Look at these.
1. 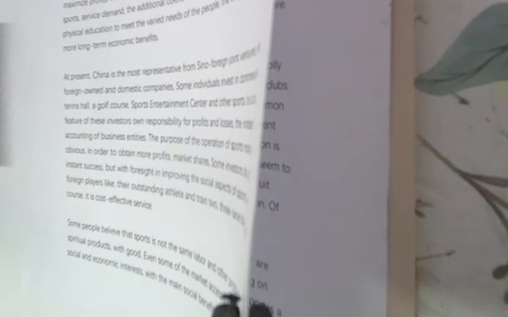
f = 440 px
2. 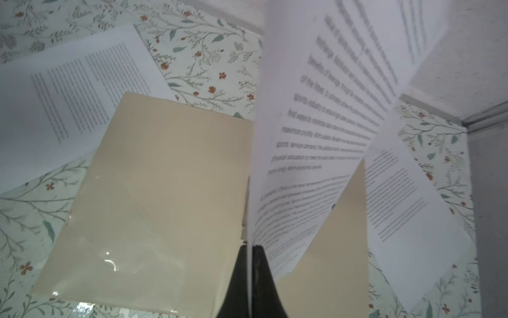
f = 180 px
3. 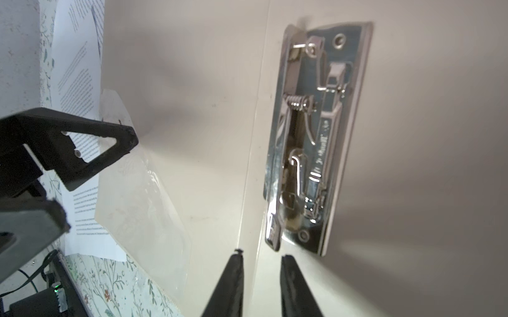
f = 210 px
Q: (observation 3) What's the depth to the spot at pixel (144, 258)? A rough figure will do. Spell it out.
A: twenty-two centimetres
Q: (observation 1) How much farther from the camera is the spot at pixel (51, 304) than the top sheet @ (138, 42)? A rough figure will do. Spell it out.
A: four centimetres
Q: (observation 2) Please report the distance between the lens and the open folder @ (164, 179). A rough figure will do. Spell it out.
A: thirty centimetres
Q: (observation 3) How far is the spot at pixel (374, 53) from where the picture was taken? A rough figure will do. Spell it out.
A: eight centimetres
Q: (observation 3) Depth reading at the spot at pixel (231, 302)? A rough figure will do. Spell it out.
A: seven centimetres
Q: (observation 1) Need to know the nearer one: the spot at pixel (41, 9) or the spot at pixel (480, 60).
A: the spot at pixel (480, 60)
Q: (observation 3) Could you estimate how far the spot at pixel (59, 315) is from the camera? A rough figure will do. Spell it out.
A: thirty-seven centimetres
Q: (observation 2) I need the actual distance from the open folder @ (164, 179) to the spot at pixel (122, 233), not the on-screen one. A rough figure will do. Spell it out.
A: nine centimetres
